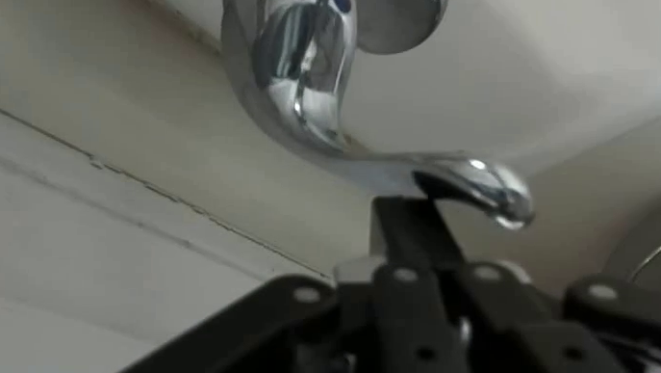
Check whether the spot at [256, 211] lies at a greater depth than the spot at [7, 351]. yes
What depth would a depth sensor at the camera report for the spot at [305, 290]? approximately 12.0 centimeters
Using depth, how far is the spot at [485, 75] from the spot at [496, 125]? approximately 5.6 centimeters
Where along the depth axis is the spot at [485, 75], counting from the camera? approximately 42.5 centimeters
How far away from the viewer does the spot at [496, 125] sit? approximately 47.1 centimeters
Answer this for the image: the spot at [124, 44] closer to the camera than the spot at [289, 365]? no
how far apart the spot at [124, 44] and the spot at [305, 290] approximately 23.4 centimeters
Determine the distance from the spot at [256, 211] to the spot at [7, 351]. approximately 16.5 centimeters
